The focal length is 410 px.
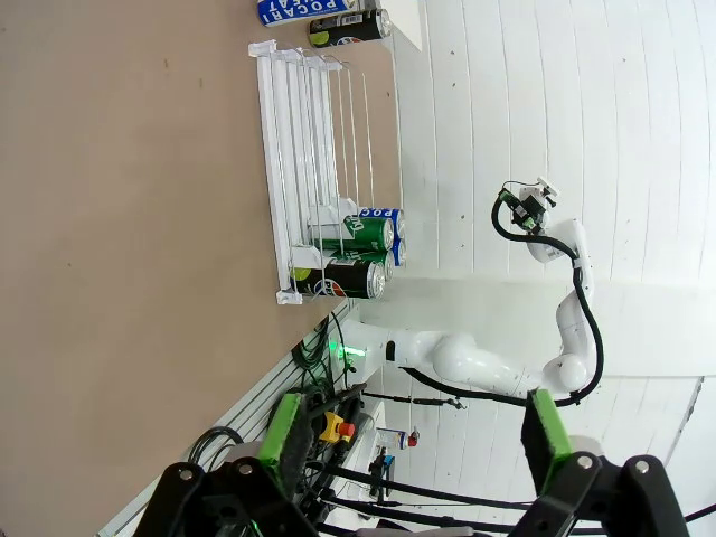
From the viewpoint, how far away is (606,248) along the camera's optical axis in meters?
1.769

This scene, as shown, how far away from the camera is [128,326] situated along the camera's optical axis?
346mm

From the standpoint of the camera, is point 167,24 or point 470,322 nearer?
point 167,24

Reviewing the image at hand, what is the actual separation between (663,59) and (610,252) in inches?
41.90

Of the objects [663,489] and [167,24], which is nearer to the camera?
[663,489]

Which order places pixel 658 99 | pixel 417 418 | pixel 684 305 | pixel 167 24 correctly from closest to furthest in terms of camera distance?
pixel 167 24, pixel 658 99, pixel 684 305, pixel 417 418

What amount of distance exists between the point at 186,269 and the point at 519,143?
1.825 metres

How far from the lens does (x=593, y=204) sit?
5.695ft

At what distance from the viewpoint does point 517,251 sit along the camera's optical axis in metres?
1.944

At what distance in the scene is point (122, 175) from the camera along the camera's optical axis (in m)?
0.327

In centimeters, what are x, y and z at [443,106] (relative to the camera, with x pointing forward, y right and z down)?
(191.6, 44.9, -84.4)

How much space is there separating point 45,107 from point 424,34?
6.685 feet

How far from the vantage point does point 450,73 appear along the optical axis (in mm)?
1851

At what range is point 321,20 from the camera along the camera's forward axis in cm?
60.5

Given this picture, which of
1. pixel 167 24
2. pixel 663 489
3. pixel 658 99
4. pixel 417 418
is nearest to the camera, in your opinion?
pixel 663 489

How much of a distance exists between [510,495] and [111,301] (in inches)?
111.63

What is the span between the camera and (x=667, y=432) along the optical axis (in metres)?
1.886

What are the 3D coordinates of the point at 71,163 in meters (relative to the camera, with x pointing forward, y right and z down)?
(0.273, -0.239, -0.091)

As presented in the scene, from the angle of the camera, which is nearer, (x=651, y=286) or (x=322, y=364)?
(x=322, y=364)

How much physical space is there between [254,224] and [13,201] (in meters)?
0.332

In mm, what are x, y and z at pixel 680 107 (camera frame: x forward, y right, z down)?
(1432, 1633, -826)

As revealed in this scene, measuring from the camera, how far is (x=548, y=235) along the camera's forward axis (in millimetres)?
1064

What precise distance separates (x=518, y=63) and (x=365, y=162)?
137.1 cm
